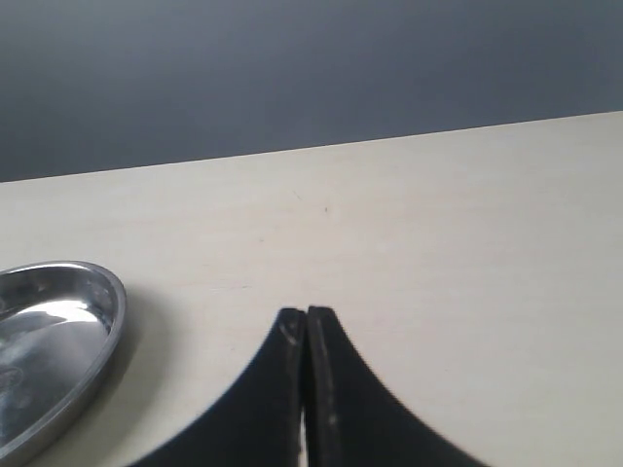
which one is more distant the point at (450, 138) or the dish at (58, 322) point at (450, 138)
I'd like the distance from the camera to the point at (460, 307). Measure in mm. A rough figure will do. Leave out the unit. 329
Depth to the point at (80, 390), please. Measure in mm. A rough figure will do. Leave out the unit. 302
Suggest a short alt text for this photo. Dark gripper over a pale tabletop with a metal bowl
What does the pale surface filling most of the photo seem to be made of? It seems to be made of light-coloured wood or a wood-look material.
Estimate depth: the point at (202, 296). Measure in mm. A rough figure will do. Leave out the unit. 388
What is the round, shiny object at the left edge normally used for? It is normally used for holding food or other small items.
